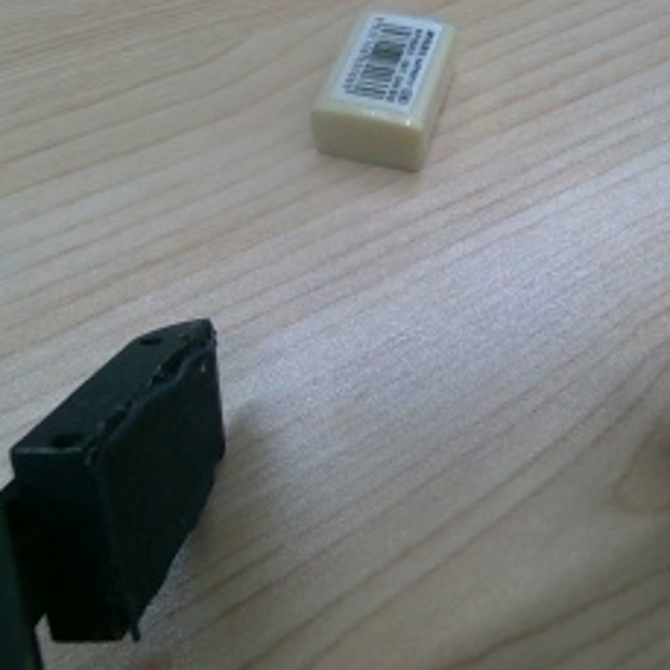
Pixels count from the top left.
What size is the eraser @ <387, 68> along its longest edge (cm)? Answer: ~3.3 cm.
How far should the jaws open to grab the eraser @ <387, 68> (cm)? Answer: ~2.3 cm.
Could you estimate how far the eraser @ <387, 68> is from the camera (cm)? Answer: ~12.8 cm.
